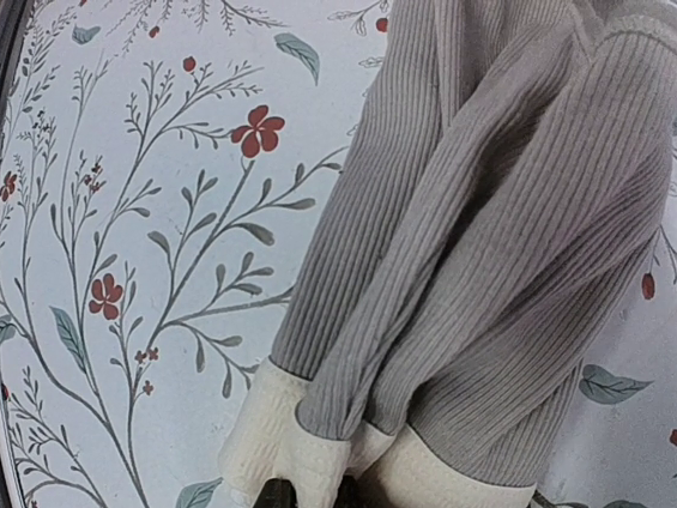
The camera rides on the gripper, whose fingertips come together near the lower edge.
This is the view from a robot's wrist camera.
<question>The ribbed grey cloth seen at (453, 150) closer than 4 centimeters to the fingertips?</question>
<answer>No</answer>
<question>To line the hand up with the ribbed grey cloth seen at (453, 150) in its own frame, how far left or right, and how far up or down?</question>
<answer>Right by 3.7 centimeters; up by 7.7 centimeters</answer>
